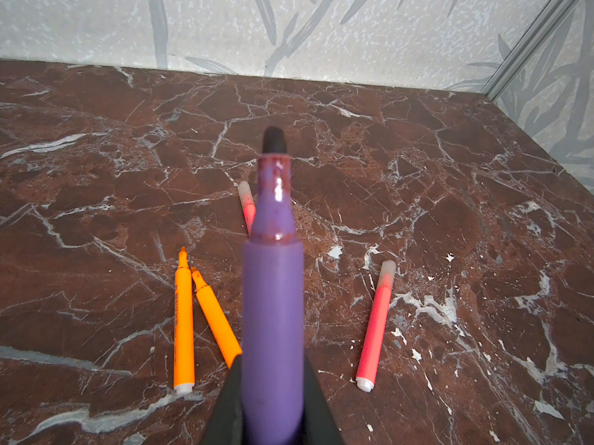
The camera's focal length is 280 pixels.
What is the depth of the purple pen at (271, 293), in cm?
6.5
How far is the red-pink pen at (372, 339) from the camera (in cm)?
28.2
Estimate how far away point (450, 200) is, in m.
0.424
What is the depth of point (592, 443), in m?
0.256
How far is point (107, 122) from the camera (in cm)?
38.2
